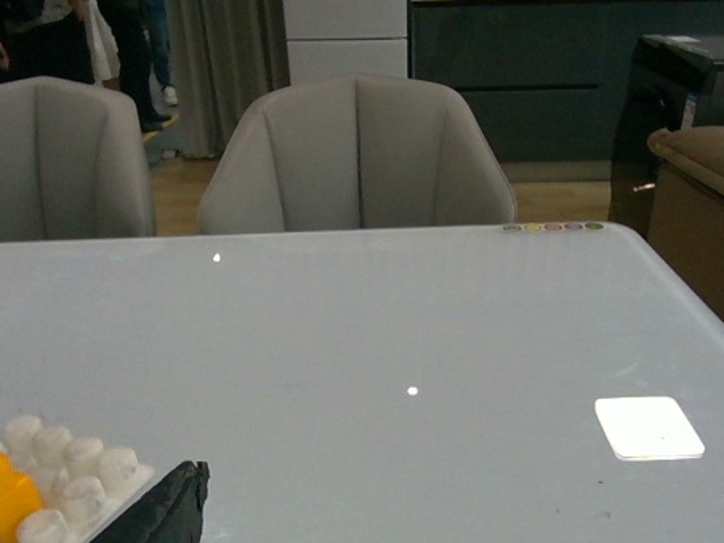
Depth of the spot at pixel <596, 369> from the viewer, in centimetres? 57.1 cm
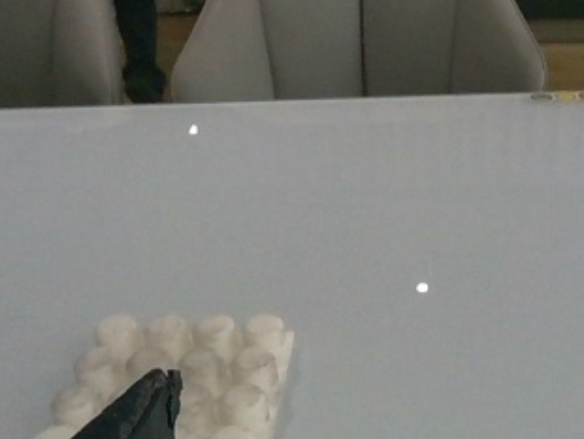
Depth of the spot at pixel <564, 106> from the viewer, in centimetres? 81.1 cm
